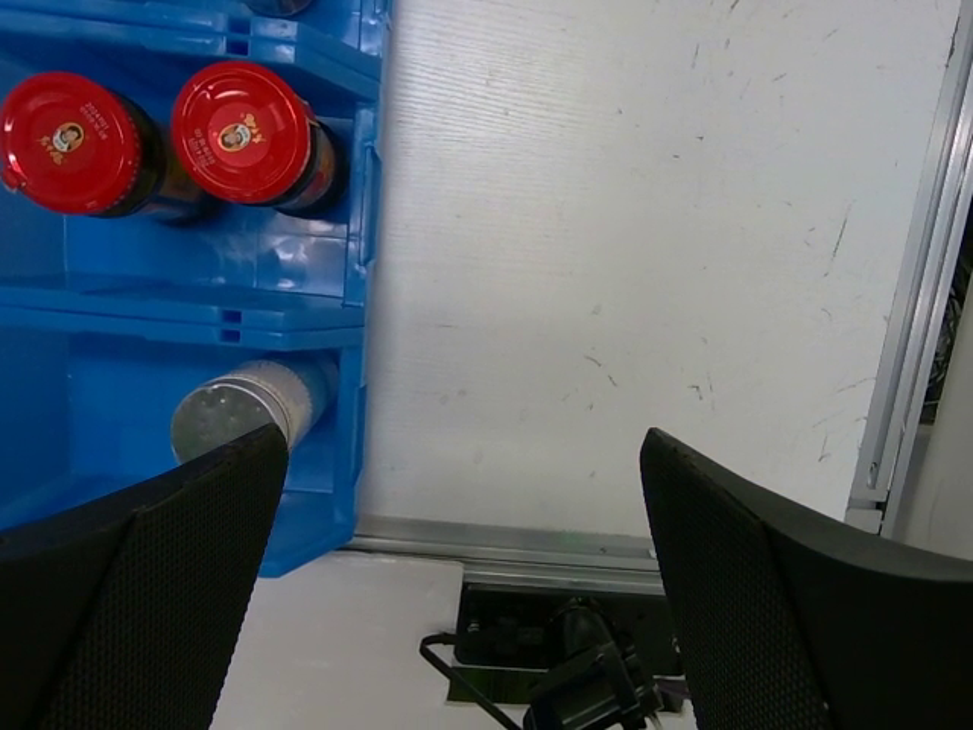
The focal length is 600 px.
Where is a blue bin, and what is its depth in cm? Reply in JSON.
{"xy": [129, 311], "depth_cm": 32.7}
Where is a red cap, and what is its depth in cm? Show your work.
Pixel: (69, 136)
Edges: (70, 73), (70, 213)
Size in the image = 213 - 73 = 140 px
Physical size ≈ 6.6 cm
Distance from the camera = focal length × physical size / size in the image = 600 × 6.6 / 140 = 28.3 cm
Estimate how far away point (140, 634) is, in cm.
8.9
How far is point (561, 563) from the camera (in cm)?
48.9
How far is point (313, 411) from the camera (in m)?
0.367
